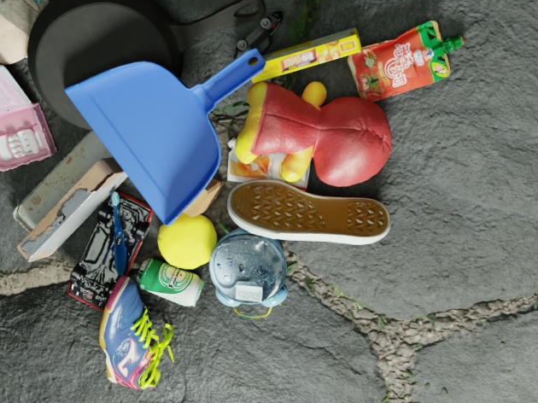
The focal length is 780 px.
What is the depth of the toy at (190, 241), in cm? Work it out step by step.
Edge pixels: (157, 240), (217, 240)
Physical span: about 9.4 cm
Span in the image = 217 - 157 = 60 px
Depth = focal length * physical span / span in the image = 780 * 9.4 / 60 = 122.2 cm
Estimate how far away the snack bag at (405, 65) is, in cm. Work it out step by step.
Edge pixels: (355, 82), (464, 39)
Physical span: about 16.2 cm
Span in the image = sqrt((464 - 355)^2 + (82 - 39)^2) = 117 px
Depth = focal length * physical span / span in the image = 780 * 16.2 / 117 = 108.0 cm
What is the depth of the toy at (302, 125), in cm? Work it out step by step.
Edge pixels: (246, 117), (390, 153)
Physical span: about 20.7 cm
Span in the image = sqrt((390 - 246)^2 + (153 - 117)^2) = 148 px
Depth = focal length * physical span / span in the image = 780 * 20.7 / 148 = 109.1 cm
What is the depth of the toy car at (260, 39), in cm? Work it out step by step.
Edge pixels: (235, 57), (283, 12)
Physical span: about 9.3 cm
Span in the image = sqrt((283 - 235)^2 + (57 - 12)^2) = 66 px
Depth = focal length * physical span / span in the image = 780 * 9.3 / 66 = 109.9 cm
